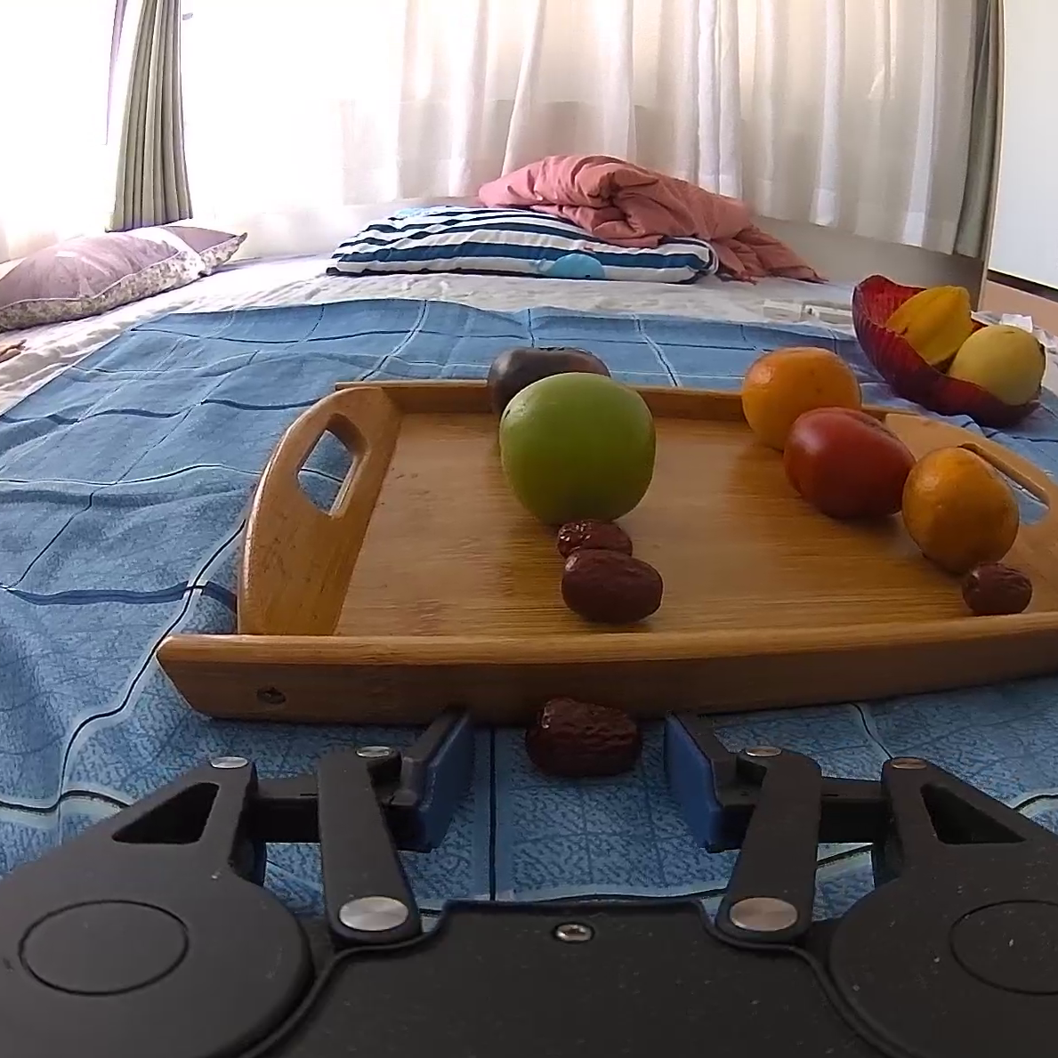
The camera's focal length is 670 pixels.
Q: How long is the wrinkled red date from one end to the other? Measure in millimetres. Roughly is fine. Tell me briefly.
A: Roughly 28 millimeters.
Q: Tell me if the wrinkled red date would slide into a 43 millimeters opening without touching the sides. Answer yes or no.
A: yes
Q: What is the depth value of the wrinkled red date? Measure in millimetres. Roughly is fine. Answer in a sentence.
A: That's 154 millimeters.
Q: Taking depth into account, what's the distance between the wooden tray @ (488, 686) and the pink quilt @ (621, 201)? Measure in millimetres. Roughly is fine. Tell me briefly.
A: Somewhere around 1127 millimeters.
